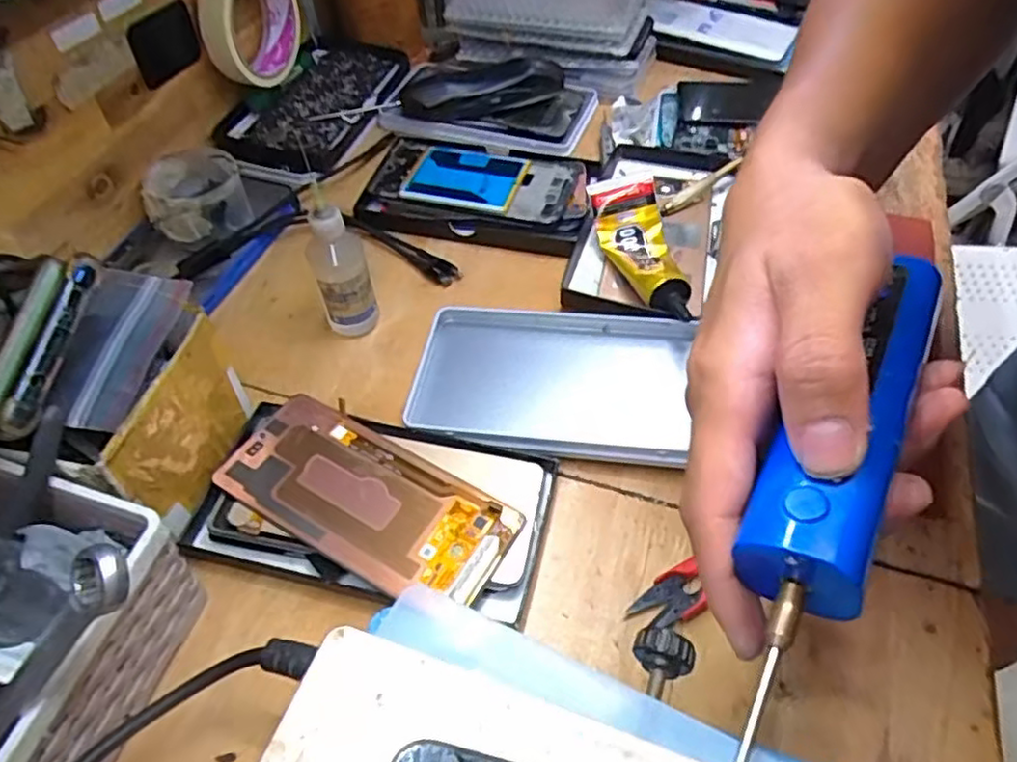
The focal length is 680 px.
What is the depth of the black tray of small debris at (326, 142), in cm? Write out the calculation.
Edges: (243, 174), (408, 59)
True span ≈ 17.7 cm
Apparent span = √((408 − 243)² + (174 − 59)²) = 201 px
Distance = focal length × true span ÷ apparent span = 680 × 17.7 ÷ 201 = 59.9 cm
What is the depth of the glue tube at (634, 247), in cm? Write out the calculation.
Edges: (630, 177), (678, 319)
True span ≈ 10.3 cm
Apparent span = √((678 − 630)² + (319 − 177)²) = 150 px
Distance = focal length × true span ÷ apparent span = 680 × 10.3 ÷ 150 = 46.7 cm
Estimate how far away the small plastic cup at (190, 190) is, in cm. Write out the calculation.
Edges: (144, 211), (242, 180)
True span ≈ 7.7 cm
Apparent span = √((242 − 144)² + (211 − 180)²) = 103 px
Distance = focal length × true span ÷ apparent span = 680 × 7.7 ÷ 103 = 50.8 cm
